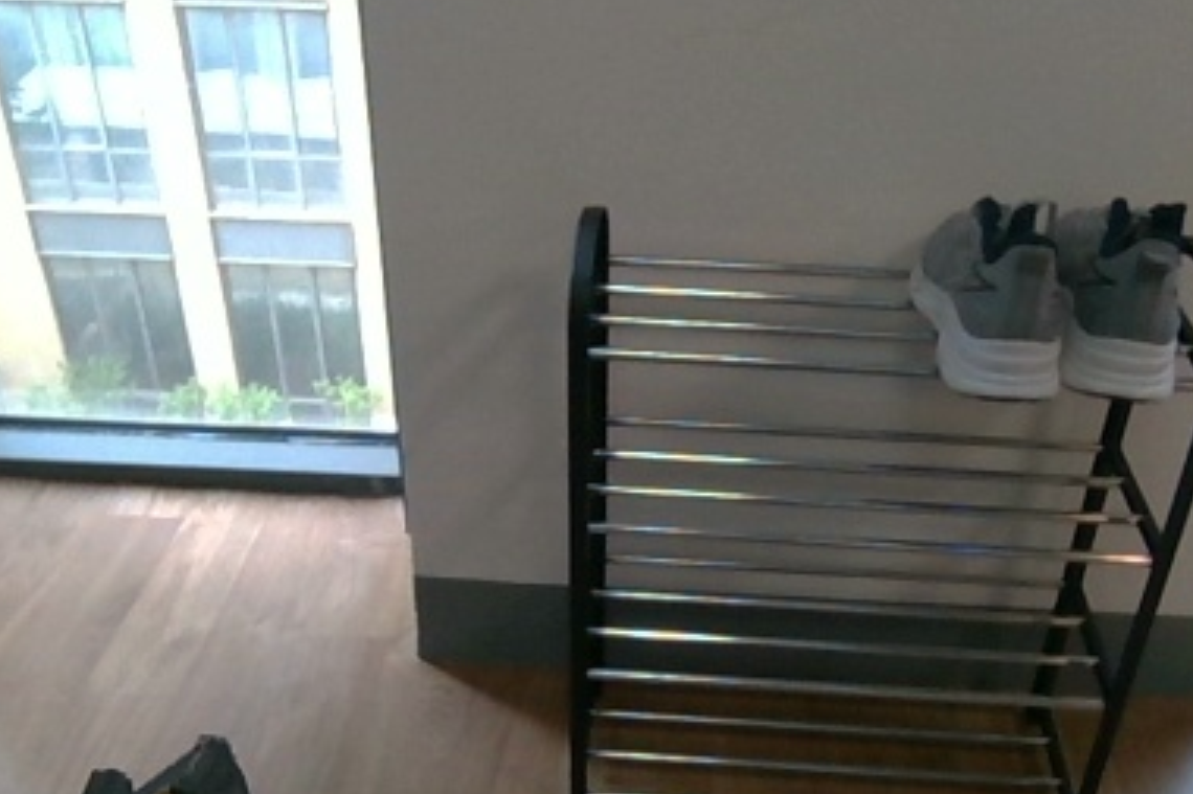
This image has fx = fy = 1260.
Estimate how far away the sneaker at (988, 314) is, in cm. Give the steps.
Actual span ≈ 14.1 cm
Endpoints: (988, 199), (988, 397)
Apparent span = 397 − 199 = 198 px
Distance from the camera = focal length × actual span ÷ apparent span = 1260 × 14.1 ÷ 198 = 89.7 cm
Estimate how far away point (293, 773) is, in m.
1.191
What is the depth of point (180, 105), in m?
1.511
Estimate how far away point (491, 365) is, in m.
1.128
